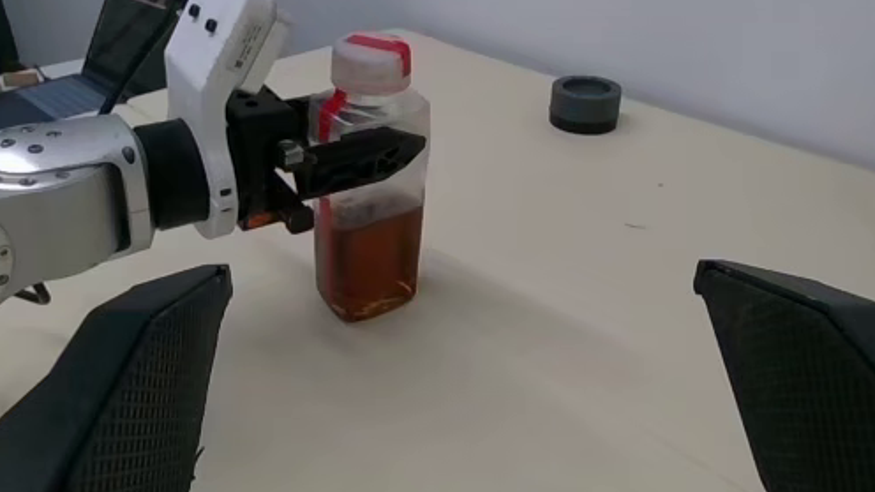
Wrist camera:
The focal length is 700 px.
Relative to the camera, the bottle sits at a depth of thirty-six centimetres.
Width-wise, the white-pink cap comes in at four centimetres.
